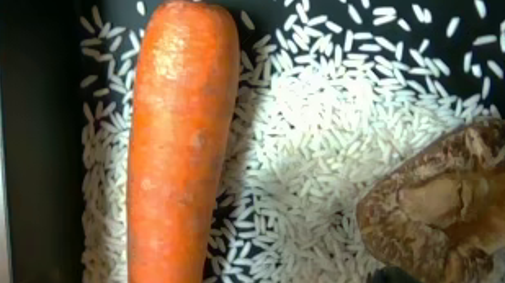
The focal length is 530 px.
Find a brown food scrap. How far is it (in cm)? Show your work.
Pixel: (479, 197)
Opposite edges: (433, 145), (501, 247)
Size in pixels = √((501 − 433)² + (247 − 145)²) = 123 px
Physical size ≈ 3.7 cm
Depth = focal length × physical size ÷ size in pixels = 530 × 3.7 ÷ 123 = 15.9 cm
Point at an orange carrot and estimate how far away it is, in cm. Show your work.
Pixel: (185, 97)
Opposite edges: (128, 197), (211, 207)
Size in pixels = √((211 − 128)² + (207 − 197)²) = 84 px
Physical size ≈ 2.4 cm
Depth = focal length × physical size ÷ size in pixels = 530 × 2.4 ÷ 84 = 15.1 cm
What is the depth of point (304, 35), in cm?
16.7
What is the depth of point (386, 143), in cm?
16.7
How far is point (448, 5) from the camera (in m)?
0.165
